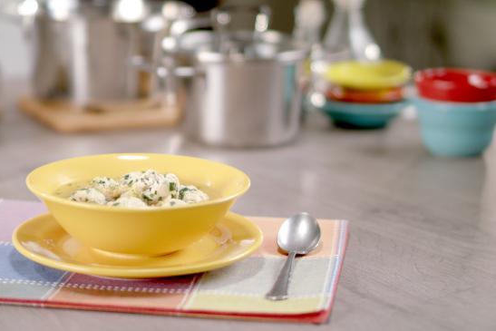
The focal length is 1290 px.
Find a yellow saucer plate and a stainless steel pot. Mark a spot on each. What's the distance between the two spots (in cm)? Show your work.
Yellow saucer plate: at (121, 265), depth ≈ 112.7 cm
Stainless steel pot: at (92, 43), depth ≈ 173.2 cm
Difference across the image ≈ 24.9 cm
Depth difference = 173.2 − 112.7 = 60.5 cm
Distance = √(difference across the image² + depth difference²) = √(24.9² + 60.5²) = 65.4 cm
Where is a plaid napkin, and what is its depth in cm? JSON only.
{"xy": [38, 285], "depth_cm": 111.9}
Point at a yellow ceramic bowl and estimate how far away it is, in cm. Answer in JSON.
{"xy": [139, 220], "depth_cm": 109.1}
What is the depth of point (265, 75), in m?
1.58
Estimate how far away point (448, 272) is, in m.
1.18
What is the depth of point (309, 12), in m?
1.79
